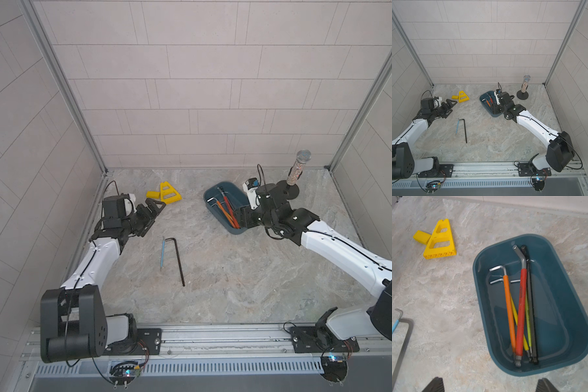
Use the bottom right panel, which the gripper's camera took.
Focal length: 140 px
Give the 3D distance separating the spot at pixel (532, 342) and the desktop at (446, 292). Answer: A string stretched from the spot at pixel (532, 342) to the desktop at (446, 292) would measure 9.6 inches.
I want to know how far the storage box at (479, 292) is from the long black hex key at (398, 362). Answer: The Euclidean distance from the storage box at (479, 292) to the long black hex key at (398, 362) measures 9.8 inches.
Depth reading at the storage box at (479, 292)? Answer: The storage box at (479, 292) sits 10.9 inches from the camera.
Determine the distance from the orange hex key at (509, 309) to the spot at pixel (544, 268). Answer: The distance from the orange hex key at (509, 309) to the spot at pixel (544, 268) is 4.9 inches.
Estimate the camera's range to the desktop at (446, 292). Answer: In camera coordinates, the desktop at (446, 292) has a depth of 14.9 inches.
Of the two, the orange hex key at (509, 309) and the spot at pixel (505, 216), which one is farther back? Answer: Checking the orange hex key at (509, 309) against the spot at pixel (505, 216), the farther from the camera turns out to be the spot at pixel (505, 216).
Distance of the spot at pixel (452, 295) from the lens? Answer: The depth at the spot at pixel (452, 295) is 14.5 inches.
